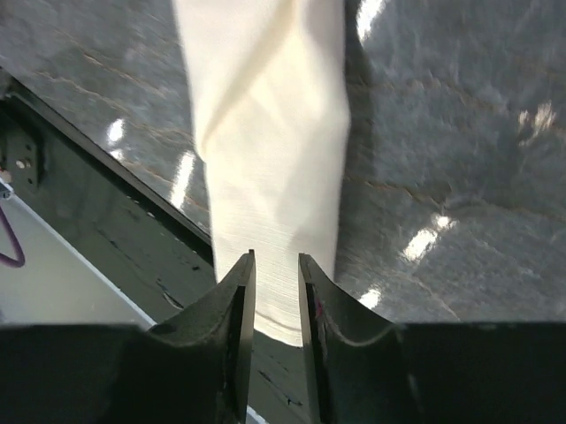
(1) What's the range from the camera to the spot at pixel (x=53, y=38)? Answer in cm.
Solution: approx. 25.2 cm
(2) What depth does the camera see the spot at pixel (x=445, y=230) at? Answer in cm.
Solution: approx. 16.6 cm
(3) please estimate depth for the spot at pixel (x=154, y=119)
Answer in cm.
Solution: approx. 23.4 cm
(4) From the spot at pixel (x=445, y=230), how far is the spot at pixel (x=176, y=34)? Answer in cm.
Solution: approx. 18.1 cm
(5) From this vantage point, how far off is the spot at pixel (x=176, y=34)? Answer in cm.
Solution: approx. 19.8 cm
